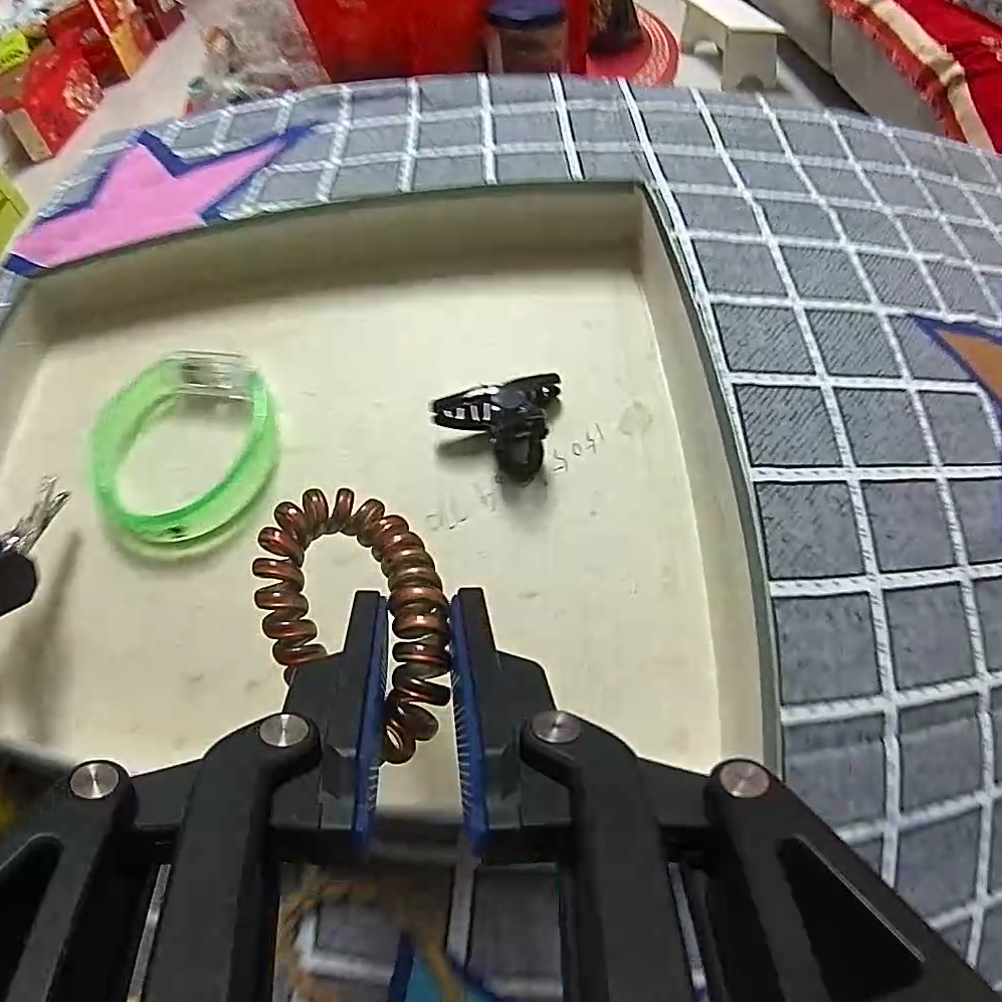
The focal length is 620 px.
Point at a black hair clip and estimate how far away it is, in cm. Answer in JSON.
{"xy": [510, 411], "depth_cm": 18.6}
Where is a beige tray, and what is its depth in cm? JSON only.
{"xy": [610, 570], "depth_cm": 17.2}
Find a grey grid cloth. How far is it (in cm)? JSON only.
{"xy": [907, 624], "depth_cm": 14.4}
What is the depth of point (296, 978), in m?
0.124
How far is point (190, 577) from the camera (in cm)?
19.3
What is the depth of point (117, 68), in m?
1.858
